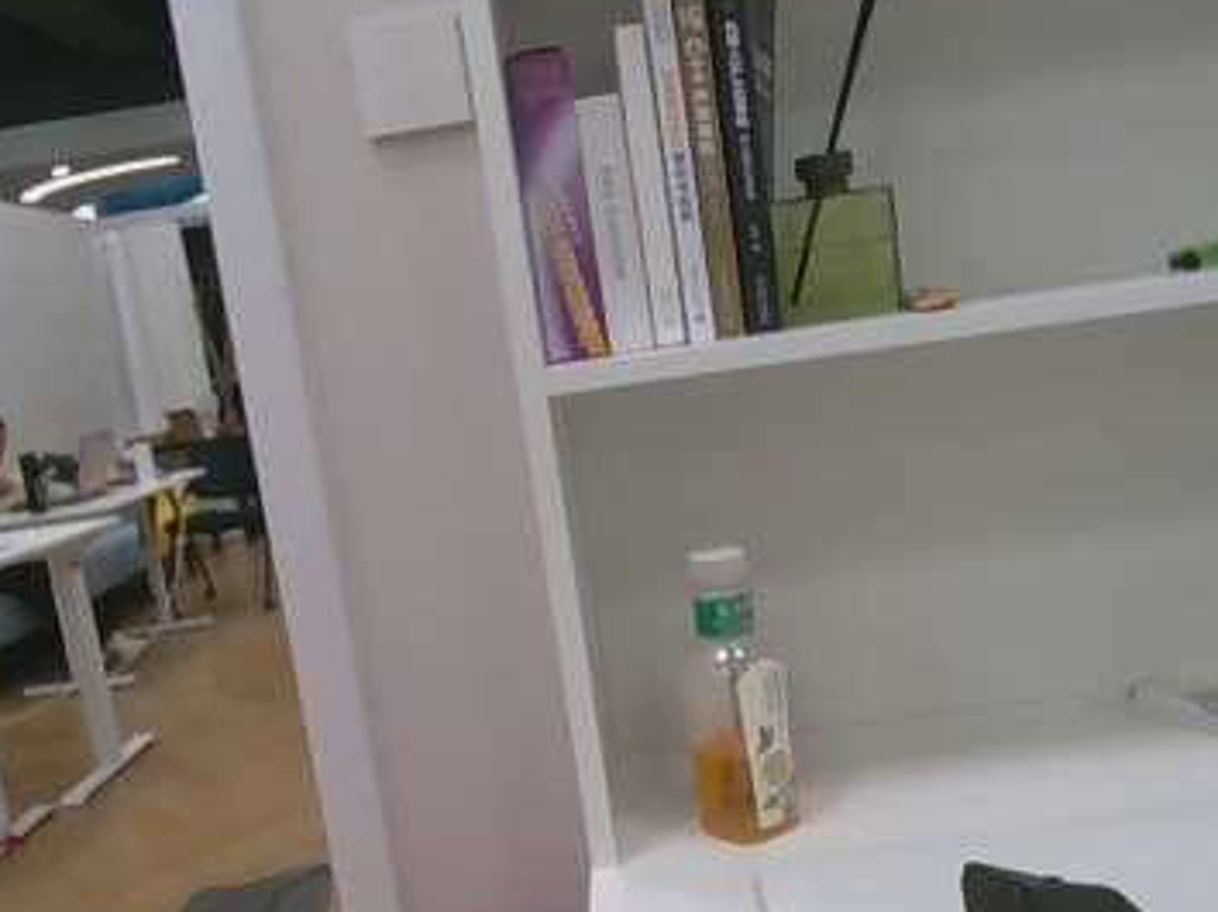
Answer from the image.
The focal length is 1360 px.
In reality, the bottle located at column 731, row 690 is 7.1 cm wide.
The longest visible dimension of the bottle located at column 731, row 690 is 20.8 cm.
The distance between the lens and the bottle located at column 731, row 690 is 92.6 cm.
